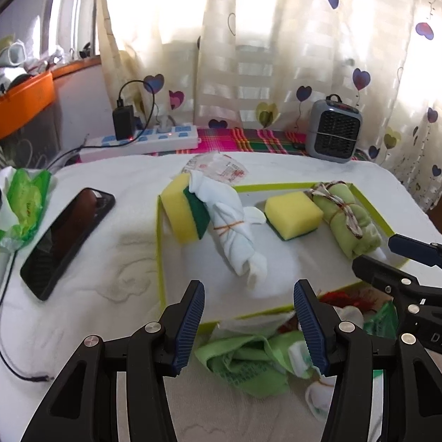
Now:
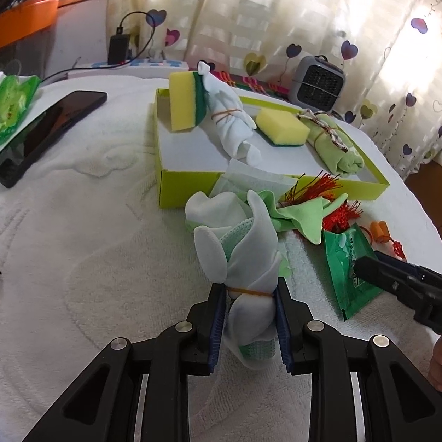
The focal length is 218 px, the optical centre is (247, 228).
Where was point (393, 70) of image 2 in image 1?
[410, 91]
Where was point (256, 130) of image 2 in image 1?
[266, 223]
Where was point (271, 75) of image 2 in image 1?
[287, 123]
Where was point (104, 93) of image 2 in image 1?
[111, 196]
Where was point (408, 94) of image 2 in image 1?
[429, 110]
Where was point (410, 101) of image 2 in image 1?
[432, 117]
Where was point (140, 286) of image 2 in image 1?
hidden
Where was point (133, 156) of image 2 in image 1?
[145, 279]
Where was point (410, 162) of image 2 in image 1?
[440, 183]
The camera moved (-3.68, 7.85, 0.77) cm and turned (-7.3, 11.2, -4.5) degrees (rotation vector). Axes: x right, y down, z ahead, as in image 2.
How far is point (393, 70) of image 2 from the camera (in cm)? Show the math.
Match in image 1: (410, 91)
Lens distortion: too large to triangulate
Depth ≈ 45.1 cm
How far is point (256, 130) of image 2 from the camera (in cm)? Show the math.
Match in image 1: (266, 223)
Lens distortion: too large to triangulate
Depth ≈ 25.0 cm
